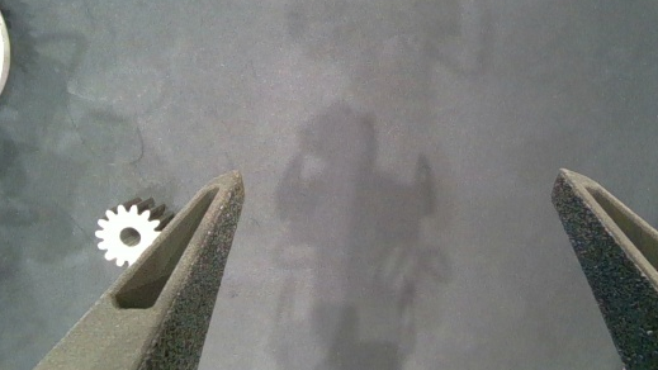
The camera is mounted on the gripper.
Query: What's the as-the-crow-flies distance from the surface at (x=169, y=148) to the surface at (x=600, y=226)?
Result: 31.3 centimeters
Query: Is the surface at (x=315, y=316) nearer the camera than the surface at (x=600, y=226) is? Reply YES or NO.
Result: NO
Query: Depth estimate for the surface at (x=160, y=151), please.
Result: 33.9 centimeters
Query: What is the distance between the camera and the surface at (x=189, y=257)?
Result: 9.1 centimeters
